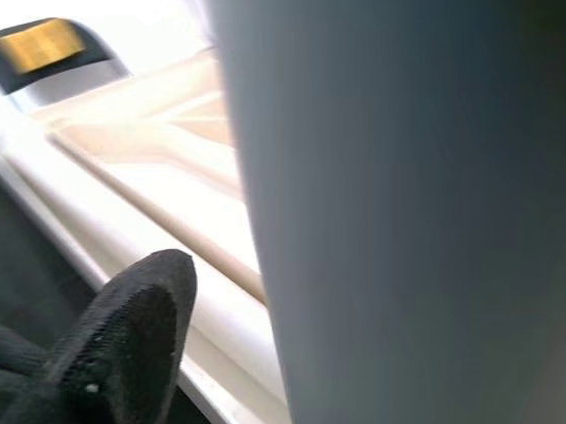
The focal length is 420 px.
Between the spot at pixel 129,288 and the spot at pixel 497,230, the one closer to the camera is the spot at pixel 497,230.
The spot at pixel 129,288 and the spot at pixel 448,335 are 2.0 inches apart.
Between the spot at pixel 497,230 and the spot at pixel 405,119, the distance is 0.6 inches.
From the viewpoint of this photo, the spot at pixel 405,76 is 1.6 inches away.
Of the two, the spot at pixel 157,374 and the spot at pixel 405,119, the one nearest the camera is the spot at pixel 405,119.
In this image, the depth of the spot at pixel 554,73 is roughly 1.4 inches.
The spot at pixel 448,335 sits 2.1 inches from the camera.
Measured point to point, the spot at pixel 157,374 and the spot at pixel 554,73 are 3.0 inches apart.
